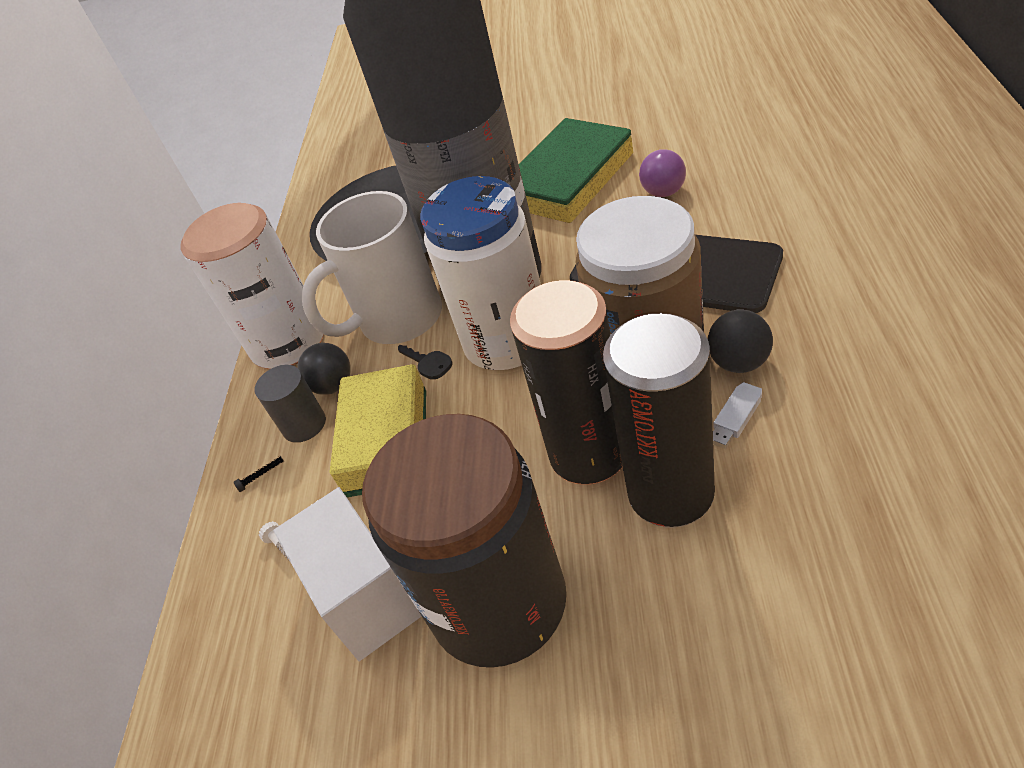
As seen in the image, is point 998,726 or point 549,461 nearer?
point 998,726

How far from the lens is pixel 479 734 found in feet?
1.397

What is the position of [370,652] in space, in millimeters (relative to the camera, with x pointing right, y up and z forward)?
(-83, -157, 468)

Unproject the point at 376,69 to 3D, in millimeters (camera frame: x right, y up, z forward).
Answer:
(-86, 200, 509)

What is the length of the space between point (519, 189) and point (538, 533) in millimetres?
301

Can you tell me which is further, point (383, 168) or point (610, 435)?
point (383, 168)

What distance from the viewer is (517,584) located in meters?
0.394

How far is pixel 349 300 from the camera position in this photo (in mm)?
627

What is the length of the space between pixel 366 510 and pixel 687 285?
248 mm

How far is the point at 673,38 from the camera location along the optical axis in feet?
2.907

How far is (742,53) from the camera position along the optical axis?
2.737 ft

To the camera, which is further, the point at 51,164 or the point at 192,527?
the point at 51,164

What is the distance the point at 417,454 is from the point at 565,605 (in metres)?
0.143

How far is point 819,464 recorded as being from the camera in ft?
1.614

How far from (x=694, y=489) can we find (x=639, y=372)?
0.326 feet

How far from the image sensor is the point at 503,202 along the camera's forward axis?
0.518m

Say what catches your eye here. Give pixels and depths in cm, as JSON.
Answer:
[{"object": "mug", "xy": [374, 270], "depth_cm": 59.0}, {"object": "jar", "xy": [466, 538], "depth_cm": 35.5}]

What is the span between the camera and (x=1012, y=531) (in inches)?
17.30
